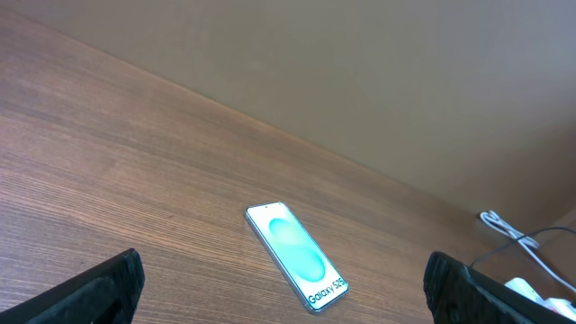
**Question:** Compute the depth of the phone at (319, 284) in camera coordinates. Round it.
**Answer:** It's about 33 centimeters away.

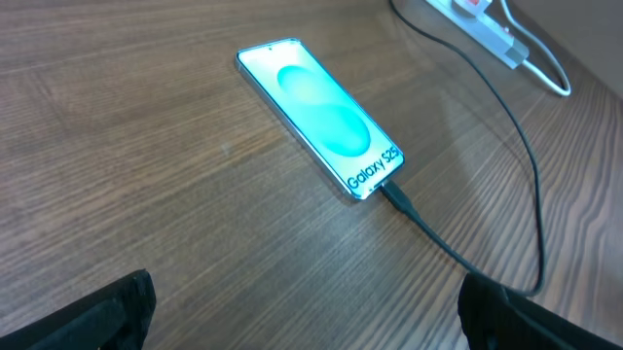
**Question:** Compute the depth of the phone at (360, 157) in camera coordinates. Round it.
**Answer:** It's about 24 centimeters away.

